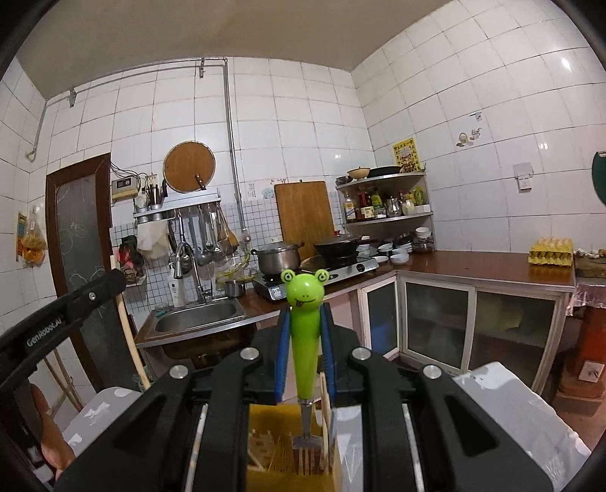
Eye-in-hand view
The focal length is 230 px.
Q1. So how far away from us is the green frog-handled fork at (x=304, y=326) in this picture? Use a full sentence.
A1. The distance from the camera to the green frog-handled fork at (x=304, y=326) is 107 mm.

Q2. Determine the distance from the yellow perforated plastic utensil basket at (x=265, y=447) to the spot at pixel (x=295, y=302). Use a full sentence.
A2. Taking depth into account, the yellow perforated plastic utensil basket at (x=265, y=447) and the spot at pixel (x=295, y=302) are 294 mm apart.

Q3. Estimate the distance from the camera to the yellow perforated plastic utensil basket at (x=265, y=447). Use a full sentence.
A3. The yellow perforated plastic utensil basket at (x=265, y=447) sits 239 mm from the camera.

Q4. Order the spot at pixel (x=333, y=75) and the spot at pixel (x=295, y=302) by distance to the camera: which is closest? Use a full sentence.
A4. Out of the spot at pixel (x=333, y=75) and the spot at pixel (x=295, y=302), closest to the camera is the spot at pixel (x=295, y=302).

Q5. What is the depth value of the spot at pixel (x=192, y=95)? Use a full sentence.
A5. Looking through the camera, the spot at pixel (x=192, y=95) is about 1354 mm away.

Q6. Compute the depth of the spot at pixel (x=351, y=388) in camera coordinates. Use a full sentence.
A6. The camera is separated from the spot at pixel (x=351, y=388) by 63 mm.

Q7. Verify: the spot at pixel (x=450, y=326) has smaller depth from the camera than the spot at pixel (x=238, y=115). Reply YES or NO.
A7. YES

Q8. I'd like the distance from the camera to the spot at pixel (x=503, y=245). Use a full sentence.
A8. The spot at pixel (x=503, y=245) appears at a camera distance of 1140 mm.

